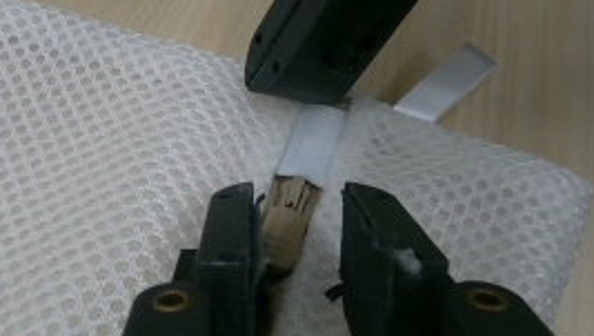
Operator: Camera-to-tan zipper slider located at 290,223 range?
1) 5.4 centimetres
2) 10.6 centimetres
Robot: 2) 10.6 centimetres
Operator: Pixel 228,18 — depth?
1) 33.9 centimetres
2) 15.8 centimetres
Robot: 2) 15.8 centimetres
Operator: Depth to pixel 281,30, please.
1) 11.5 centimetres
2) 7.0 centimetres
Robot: 1) 11.5 centimetres
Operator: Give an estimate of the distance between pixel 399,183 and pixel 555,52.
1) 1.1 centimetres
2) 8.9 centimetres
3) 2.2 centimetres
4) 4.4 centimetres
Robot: 2) 8.9 centimetres
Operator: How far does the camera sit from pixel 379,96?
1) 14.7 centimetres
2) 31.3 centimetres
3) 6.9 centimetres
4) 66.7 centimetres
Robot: 1) 14.7 centimetres
